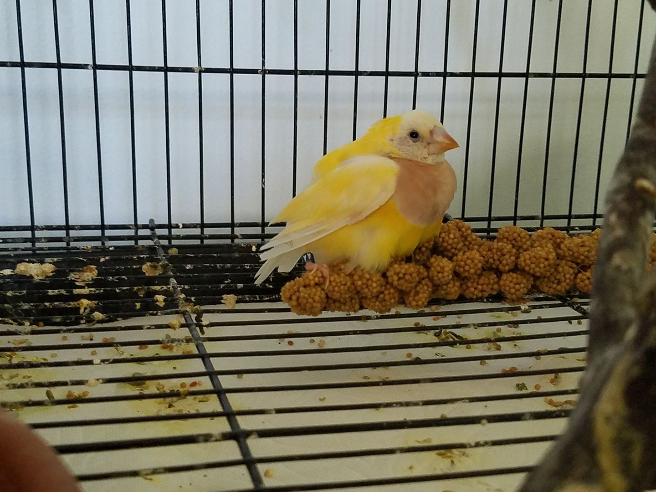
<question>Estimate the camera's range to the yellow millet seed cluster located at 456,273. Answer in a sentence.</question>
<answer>The camera's distance to the yellow millet seed cluster located at 456,273 comes out to 41.5 centimetres.</answer>
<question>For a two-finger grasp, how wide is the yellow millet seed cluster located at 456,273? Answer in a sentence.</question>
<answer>The real-world width of the yellow millet seed cluster located at 456,273 is close to 3.4 centimetres.</answer>
